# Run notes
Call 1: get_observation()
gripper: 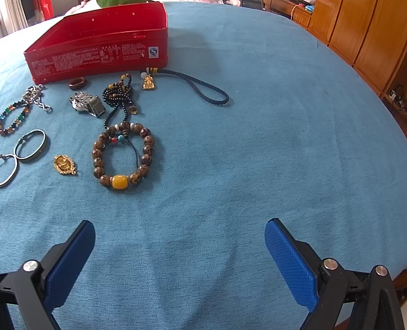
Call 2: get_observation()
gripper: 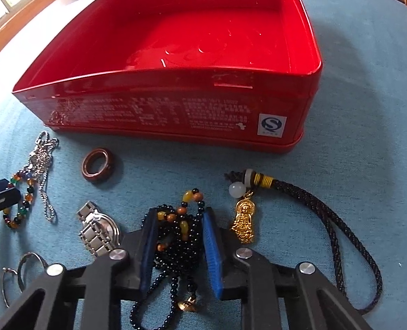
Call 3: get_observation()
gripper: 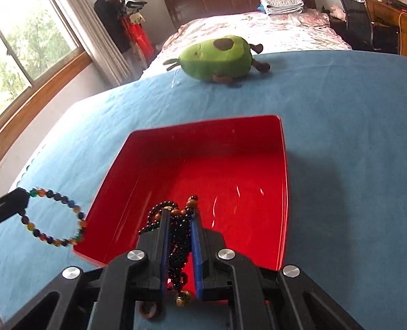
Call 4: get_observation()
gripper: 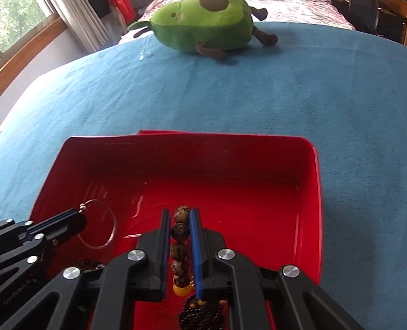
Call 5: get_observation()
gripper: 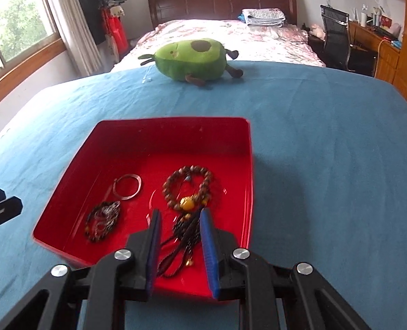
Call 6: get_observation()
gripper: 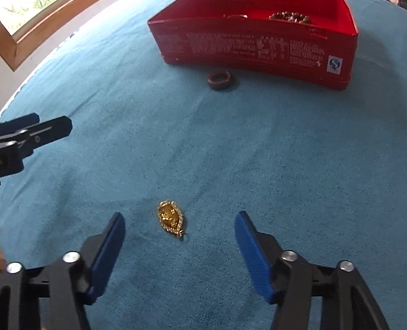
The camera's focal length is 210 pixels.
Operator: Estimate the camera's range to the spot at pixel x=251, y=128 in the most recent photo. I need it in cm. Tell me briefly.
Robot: That's 18.2cm.
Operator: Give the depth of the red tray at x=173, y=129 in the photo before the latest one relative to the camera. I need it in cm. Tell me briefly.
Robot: 31.5cm, roughly.
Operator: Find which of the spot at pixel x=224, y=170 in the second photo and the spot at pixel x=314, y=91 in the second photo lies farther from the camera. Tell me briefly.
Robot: The spot at pixel x=224, y=170 in the second photo is more distant.
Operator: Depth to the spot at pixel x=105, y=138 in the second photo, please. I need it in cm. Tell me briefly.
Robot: Close to 16.3cm.
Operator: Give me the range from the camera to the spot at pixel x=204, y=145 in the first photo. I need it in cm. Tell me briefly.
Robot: 22.1cm, roughly.
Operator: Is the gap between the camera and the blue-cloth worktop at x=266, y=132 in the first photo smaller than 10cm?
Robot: No.
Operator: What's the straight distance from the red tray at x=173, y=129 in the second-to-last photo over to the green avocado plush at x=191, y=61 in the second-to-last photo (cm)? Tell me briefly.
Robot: Somewhere around 22.5cm.
